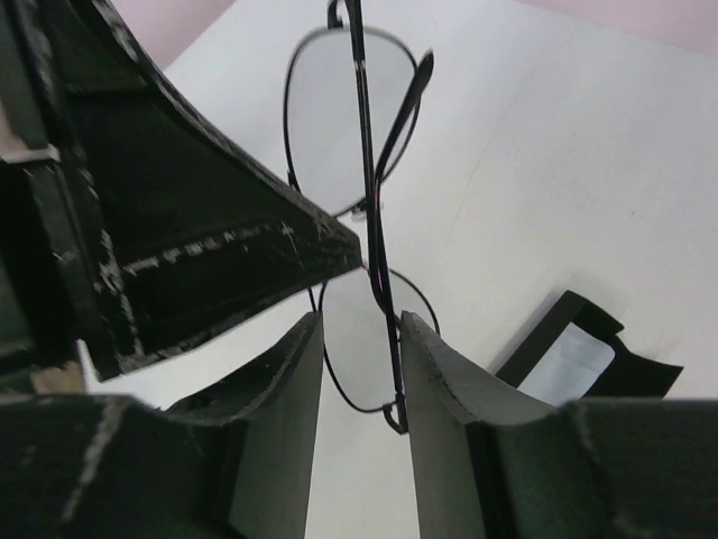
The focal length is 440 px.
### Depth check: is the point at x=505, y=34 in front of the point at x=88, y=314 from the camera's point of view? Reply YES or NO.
NO

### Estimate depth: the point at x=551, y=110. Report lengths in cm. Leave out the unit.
47.5

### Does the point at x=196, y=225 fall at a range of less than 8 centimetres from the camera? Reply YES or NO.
NO

